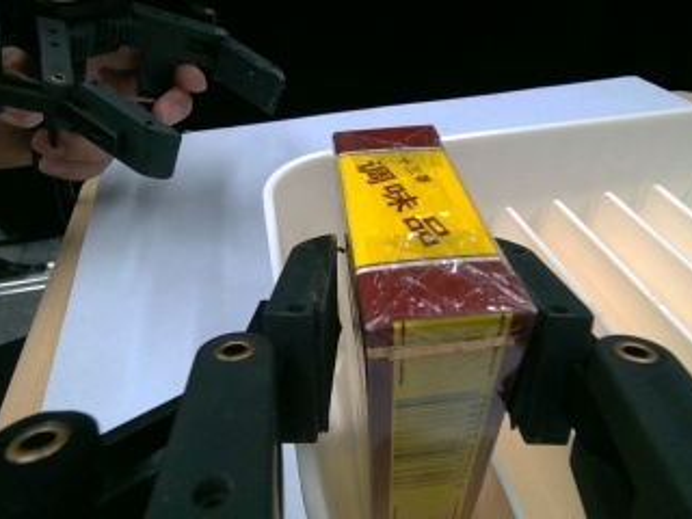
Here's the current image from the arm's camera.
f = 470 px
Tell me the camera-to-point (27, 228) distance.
Approx. 132.6 centimeters
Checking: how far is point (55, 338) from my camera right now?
Approx. 24.5 centimeters
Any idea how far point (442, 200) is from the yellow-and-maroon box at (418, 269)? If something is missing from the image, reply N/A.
Approx. 1.9 centimeters
